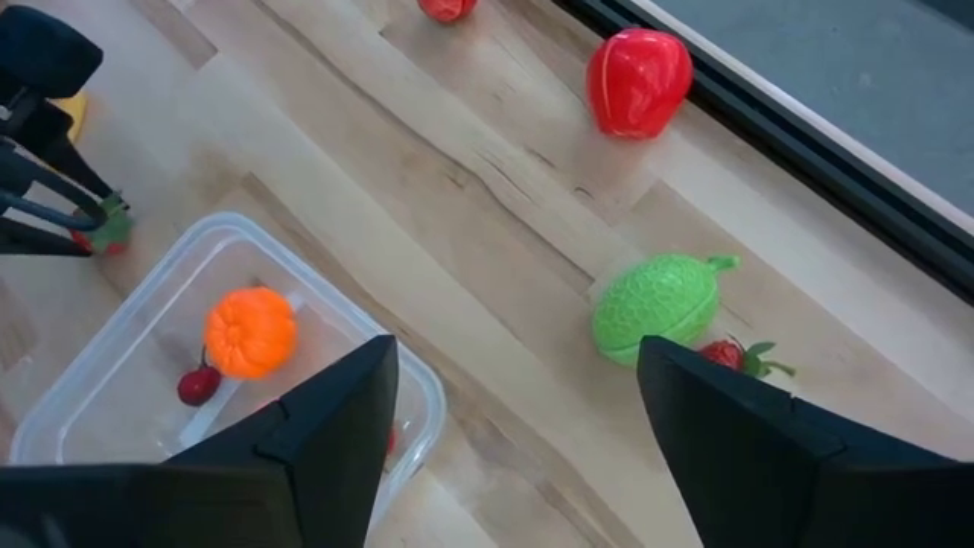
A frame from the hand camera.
Q1. Can you tell me the distance from the gripper's fingers to the small dark red berry at (198, 385)?
A1. Approx. 26.0 cm

Q2. Is the green bumpy fruit at (655, 306) left or right of the gripper, and by how much?
A2. Right: 7.4 cm

Q3. Is the green bumpy fruit at (655, 306) still farther away than 30 cm along the line the tool tip is pointing? Reply YES or NO.
A3. NO

